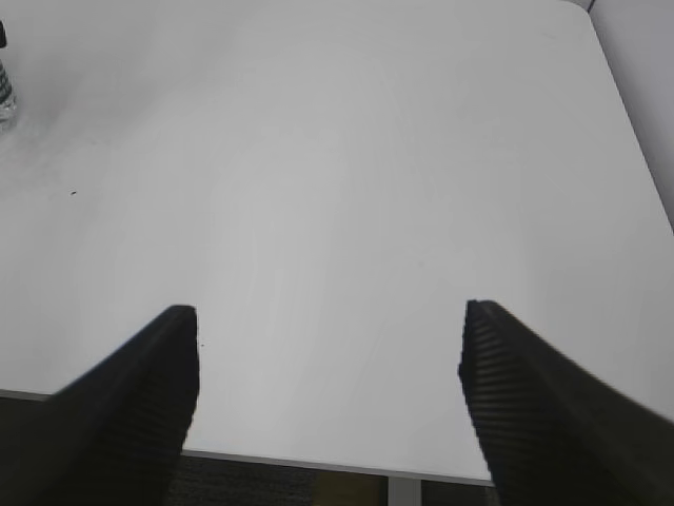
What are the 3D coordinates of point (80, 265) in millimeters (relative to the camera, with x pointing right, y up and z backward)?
(-191, -23, -385)

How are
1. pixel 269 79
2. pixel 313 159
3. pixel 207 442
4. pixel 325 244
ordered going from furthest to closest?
pixel 269 79 > pixel 313 159 > pixel 325 244 > pixel 207 442

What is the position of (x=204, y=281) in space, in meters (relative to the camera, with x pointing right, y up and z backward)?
(-0.100, -0.036, -0.384)

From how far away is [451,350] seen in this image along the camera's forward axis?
14.51 inches

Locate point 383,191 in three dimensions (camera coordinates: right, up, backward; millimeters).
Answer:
(39, 37, -451)

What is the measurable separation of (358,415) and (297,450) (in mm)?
44

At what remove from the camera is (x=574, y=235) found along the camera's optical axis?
439mm

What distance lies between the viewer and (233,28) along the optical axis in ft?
1.868

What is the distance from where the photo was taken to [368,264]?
0.405m

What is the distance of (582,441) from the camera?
7.0 cm

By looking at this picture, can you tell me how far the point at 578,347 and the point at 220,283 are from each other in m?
0.267

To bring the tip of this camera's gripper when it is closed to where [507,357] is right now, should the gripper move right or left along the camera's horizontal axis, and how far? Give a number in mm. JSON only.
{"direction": "right", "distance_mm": 32}

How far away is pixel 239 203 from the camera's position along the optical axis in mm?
430

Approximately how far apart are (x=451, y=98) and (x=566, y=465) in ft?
1.626

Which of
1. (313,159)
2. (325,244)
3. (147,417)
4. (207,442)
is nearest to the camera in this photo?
(147,417)

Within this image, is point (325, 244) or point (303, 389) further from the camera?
point (325, 244)

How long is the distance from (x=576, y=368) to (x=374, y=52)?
526 millimetres

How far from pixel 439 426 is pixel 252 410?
122mm

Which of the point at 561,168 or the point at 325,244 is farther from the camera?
the point at 561,168

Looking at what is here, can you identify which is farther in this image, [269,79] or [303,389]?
[269,79]

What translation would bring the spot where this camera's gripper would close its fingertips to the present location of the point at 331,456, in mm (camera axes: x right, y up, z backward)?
(-4, -113, -200)

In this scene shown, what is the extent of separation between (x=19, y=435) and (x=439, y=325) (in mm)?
333

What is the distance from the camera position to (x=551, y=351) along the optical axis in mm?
94

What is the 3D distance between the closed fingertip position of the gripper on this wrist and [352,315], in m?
0.260

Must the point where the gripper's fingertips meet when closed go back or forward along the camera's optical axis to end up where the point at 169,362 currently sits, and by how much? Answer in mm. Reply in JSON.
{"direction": "back", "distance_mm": 21}

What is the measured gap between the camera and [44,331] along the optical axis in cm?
35.3

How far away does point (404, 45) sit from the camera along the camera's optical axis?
0.578 metres
